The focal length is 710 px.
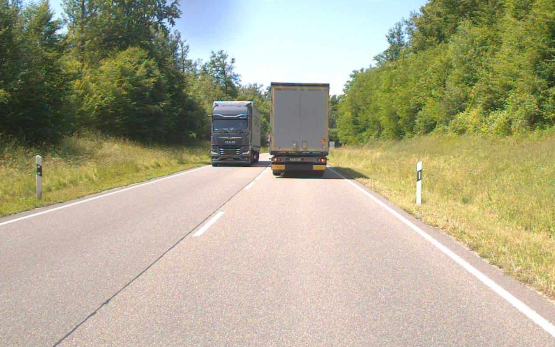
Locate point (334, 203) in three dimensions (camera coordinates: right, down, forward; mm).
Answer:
(1459, 734, 18402)

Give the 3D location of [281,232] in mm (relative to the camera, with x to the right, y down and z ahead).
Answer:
(82, 965, 12282)

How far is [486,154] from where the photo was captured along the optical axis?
2921 cm

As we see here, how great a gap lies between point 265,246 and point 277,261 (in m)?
1.37

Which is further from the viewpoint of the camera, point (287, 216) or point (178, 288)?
point (287, 216)

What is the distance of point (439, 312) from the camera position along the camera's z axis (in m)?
6.54

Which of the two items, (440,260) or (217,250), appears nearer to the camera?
(440,260)

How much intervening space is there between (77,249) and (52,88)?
28253 millimetres

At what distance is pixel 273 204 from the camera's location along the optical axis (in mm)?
17864

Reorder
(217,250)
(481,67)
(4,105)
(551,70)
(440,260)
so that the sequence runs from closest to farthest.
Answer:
(440,260) → (217,250) → (551,70) → (4,105) → (481,67)

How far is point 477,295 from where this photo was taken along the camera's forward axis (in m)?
7.19

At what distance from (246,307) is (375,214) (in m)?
9.12

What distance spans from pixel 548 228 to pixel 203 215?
691cm

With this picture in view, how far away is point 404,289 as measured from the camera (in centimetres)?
752

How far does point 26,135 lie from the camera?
35.1m

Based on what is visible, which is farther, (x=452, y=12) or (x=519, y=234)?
(x=452, y=12)

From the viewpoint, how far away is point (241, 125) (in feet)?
158

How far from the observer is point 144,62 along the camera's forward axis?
67.0 m

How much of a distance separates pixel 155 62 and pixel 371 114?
81.8 ft

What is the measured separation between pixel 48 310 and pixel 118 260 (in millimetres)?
2764

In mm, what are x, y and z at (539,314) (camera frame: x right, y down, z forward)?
(2379, 1220, 6394)

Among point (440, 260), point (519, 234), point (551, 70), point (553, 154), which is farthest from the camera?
point (551, 70)

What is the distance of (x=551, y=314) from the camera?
6372 mm
